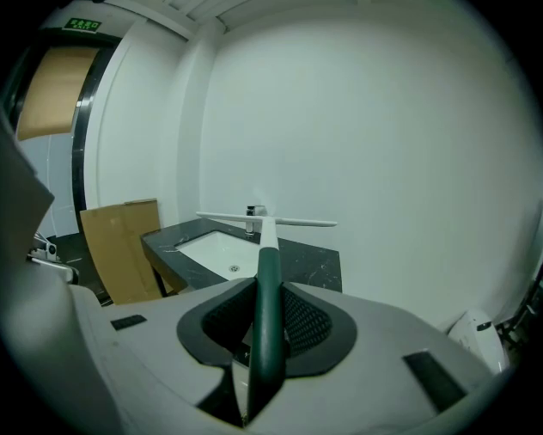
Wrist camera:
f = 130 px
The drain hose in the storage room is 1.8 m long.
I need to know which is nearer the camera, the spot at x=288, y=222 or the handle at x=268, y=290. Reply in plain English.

Between the spot at x=288, y=222 and the handle at x=268, y=290, the one more in the foreground is the handle.

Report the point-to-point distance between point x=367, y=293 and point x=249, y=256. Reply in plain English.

Between point x=367, y=293 and point x=249, y=256, the distance is 68.5 cm.

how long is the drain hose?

The drain hose is 1.8 m long.

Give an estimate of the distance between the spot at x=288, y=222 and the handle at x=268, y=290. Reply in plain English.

distance from the spot at x=288, y=222 to the handle at x=268, y=290 is roughly 12.4 cm

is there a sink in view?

Yes, there's a sink set into the counter.

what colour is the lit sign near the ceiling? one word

Green

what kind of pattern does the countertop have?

It's dark with thin, light marble-like veins.

